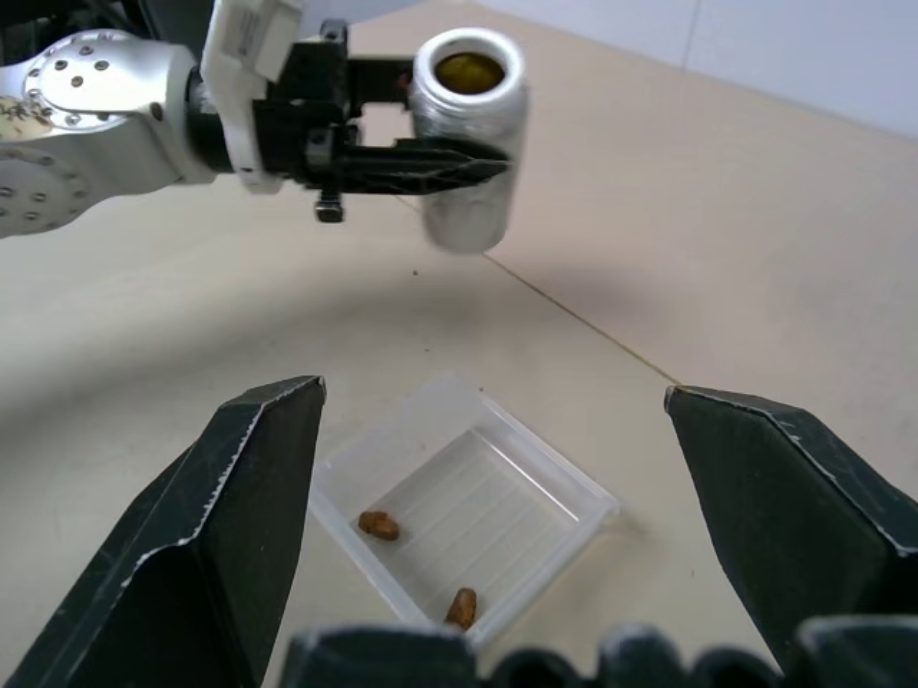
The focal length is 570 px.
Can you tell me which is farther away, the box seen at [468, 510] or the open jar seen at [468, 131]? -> The box
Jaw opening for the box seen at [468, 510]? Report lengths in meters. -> About 0.116 meters
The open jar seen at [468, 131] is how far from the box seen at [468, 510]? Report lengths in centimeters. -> About 16.8 centimeters
